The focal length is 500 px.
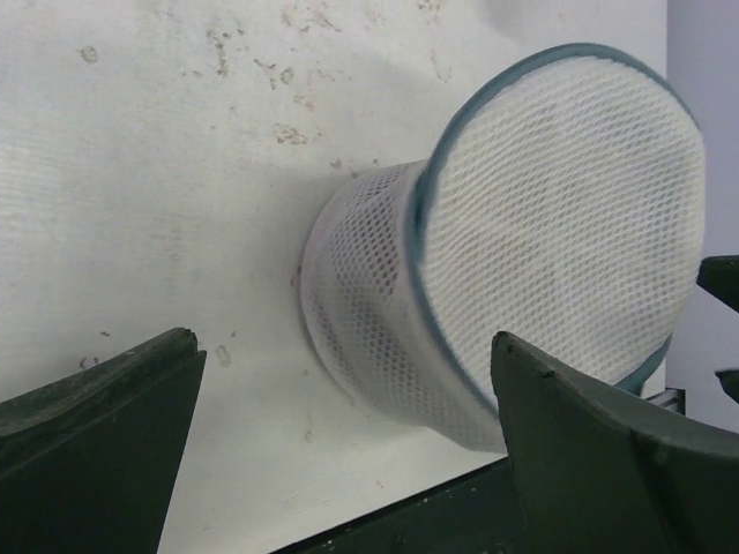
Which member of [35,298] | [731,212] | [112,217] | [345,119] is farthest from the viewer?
[731,212]

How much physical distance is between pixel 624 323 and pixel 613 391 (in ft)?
0.510

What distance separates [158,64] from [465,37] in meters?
0.250

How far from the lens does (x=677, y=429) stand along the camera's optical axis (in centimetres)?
7.7

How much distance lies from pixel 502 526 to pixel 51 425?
0.421m

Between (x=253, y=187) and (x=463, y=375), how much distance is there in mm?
145

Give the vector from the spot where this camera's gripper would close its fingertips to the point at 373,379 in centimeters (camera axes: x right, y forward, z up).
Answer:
(1.0, 9.5, -3.1)

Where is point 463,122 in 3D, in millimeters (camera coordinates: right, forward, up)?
(33, 177, 54)

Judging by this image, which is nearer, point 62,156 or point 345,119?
point 62,156

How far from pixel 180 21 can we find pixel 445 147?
0.148 metres

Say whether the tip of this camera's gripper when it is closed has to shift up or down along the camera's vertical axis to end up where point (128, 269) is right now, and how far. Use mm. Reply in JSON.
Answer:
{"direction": "up", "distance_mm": 22}

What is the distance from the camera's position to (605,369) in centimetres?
23.4

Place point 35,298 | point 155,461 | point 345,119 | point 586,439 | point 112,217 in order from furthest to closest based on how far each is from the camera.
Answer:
point 345,119, point 112,217, point 35,298, point 155,461, point 586,439

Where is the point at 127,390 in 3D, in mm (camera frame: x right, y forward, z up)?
(-50, 102, -24)

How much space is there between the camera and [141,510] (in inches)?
4.27

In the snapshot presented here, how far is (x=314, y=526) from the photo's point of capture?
0.936 feet

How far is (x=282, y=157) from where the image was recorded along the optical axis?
0.271m

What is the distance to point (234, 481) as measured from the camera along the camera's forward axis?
0.823ft

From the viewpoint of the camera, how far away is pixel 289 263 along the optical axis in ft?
0.900

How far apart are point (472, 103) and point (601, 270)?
0.333 ft

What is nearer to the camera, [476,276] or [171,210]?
[476,276]

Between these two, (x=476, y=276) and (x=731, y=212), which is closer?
(x=476, y=276)

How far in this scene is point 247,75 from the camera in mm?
257

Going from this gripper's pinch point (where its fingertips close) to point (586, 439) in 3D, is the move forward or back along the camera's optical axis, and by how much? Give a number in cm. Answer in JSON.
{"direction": "back", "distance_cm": 6.4}

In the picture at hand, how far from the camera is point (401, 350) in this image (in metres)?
0.207

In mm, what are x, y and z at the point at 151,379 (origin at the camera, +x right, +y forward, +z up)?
(-50, 113, -23)

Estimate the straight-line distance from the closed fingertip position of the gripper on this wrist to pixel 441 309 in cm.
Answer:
5.4
